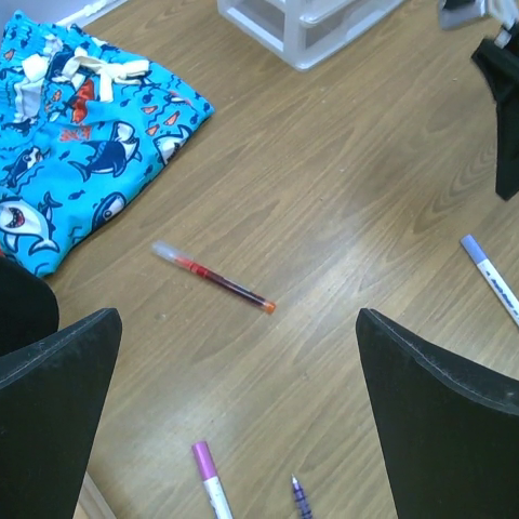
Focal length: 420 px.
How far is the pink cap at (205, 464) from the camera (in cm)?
34.3
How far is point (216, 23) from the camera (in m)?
0.578
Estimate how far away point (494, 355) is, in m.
0.396
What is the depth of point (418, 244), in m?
0.442
